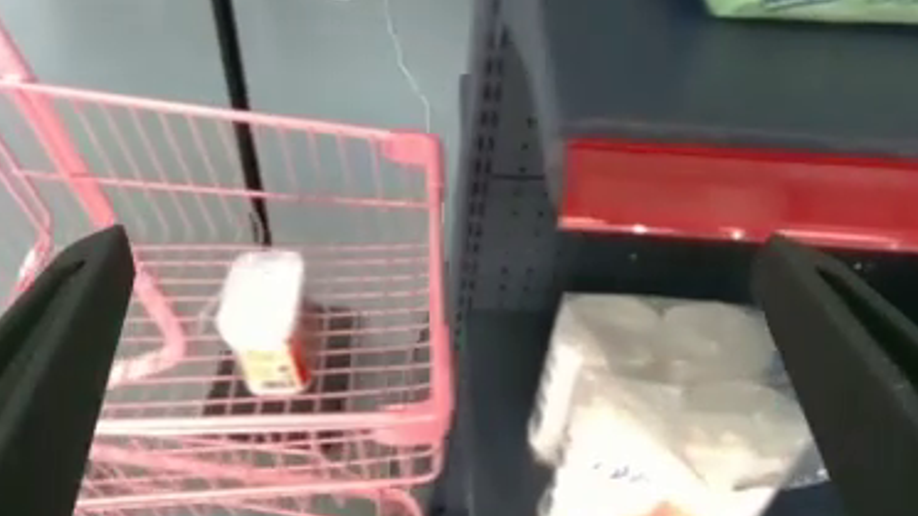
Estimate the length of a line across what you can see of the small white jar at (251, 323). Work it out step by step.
True span ~ 6.8 cm
Edge pixels: (215, 324), (302, 322)
Span in pixels = sqrt((302 - 215)**2 + (324 - 322)**2) = 87 px
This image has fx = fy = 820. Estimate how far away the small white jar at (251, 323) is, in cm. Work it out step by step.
Depth = focal length * true span / span in pixels = 820 * 6.8 / 87 = 64.1 cm
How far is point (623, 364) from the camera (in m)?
0.61
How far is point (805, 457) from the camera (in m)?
0.57
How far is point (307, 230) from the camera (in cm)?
170.3
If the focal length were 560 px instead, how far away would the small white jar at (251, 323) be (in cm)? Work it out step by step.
Depth = focal length * true span / span in pixels = 560 * 6.8 / 87 = 43.8 cm
